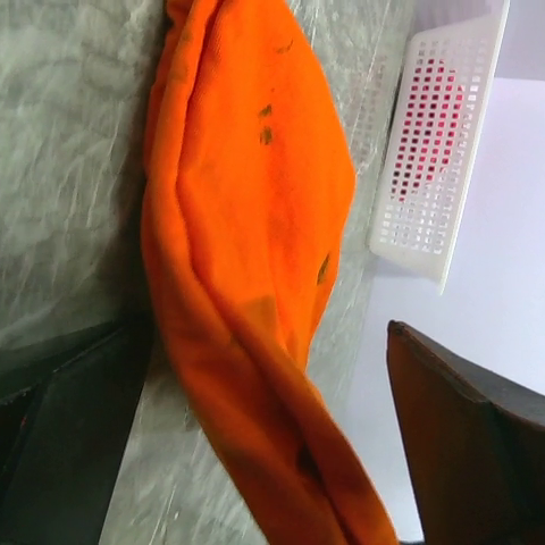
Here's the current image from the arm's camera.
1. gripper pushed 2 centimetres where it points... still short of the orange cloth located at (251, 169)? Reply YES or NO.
YES
